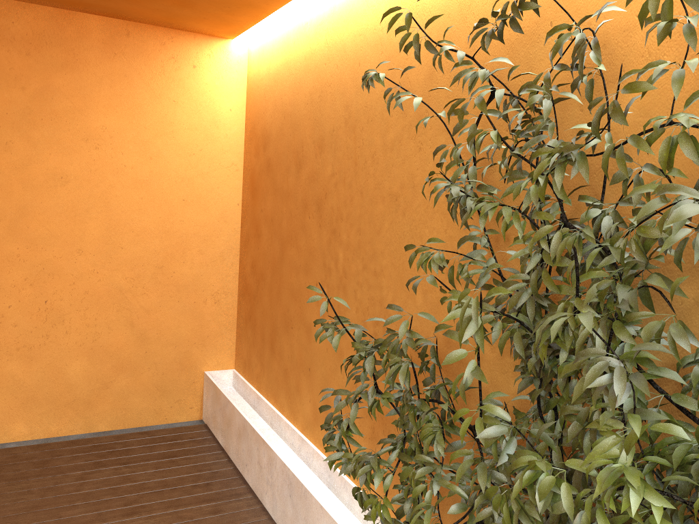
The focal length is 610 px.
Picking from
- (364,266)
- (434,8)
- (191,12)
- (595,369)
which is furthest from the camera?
(191,12)

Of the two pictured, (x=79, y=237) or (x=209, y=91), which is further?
(x=209, y=91)

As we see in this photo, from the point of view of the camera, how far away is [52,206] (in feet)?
13.8

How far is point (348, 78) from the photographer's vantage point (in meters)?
3.21

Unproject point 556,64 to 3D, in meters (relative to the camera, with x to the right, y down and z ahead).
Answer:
(0.61, -0.58, 1.77)

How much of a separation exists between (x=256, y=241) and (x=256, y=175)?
49cm

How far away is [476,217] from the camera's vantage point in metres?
2.29

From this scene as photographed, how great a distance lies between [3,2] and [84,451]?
3.03 m

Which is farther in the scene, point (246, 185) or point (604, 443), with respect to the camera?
point (246, 185)

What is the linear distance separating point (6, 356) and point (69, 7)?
2.41 m

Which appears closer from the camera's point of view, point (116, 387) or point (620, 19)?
point (620, 19)

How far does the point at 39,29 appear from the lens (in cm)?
403

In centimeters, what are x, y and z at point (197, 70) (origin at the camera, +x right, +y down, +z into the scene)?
(-114, -143, 453)

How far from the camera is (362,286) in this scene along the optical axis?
306 centimetres

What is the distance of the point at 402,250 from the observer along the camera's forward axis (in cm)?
274

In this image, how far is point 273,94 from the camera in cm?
420

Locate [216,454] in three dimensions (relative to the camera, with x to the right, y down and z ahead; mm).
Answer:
(-939, 1352, 4259)

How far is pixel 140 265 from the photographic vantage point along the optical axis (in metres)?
4.52

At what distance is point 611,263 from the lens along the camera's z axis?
155 cm

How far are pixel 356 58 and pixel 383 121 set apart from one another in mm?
466

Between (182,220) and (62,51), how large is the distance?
1.40 metres

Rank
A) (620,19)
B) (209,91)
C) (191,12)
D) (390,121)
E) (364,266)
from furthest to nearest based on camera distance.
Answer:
(209,91) → (191,12) → (364,266) → (390,121) → (620,19)

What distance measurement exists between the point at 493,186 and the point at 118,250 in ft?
10.3
